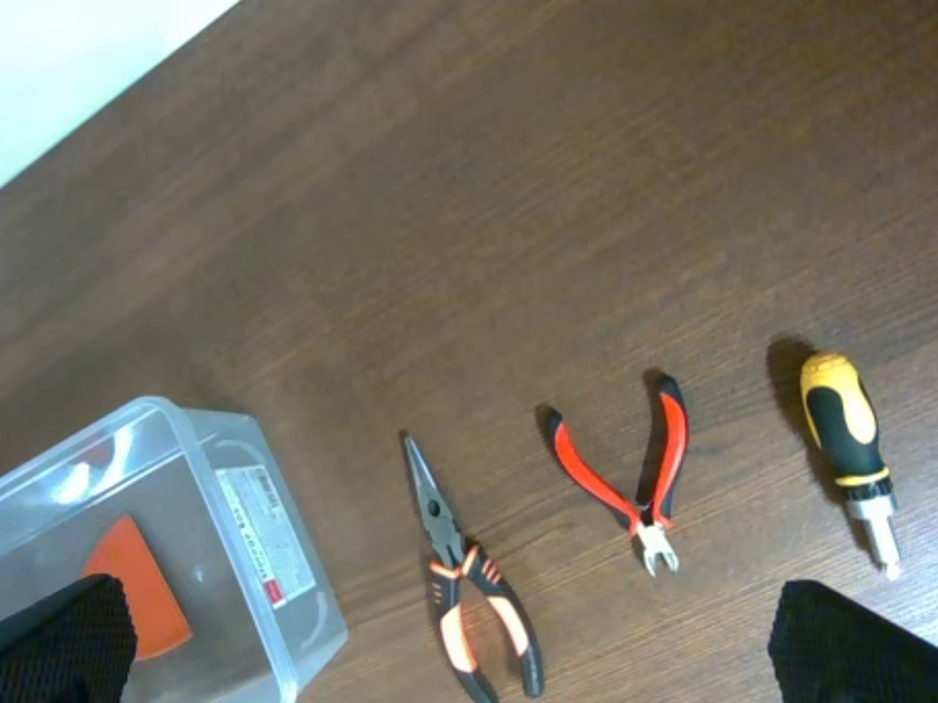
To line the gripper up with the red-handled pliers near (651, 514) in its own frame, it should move 11.0 centimetres right and 15.7 centimetres down.
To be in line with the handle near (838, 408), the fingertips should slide 19.2 centimetres right.
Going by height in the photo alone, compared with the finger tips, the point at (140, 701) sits lower.
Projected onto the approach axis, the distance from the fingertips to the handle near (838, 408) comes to 22.2 centimetres.
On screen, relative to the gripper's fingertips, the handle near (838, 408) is higher.
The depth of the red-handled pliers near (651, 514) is 37.0 centimetres.
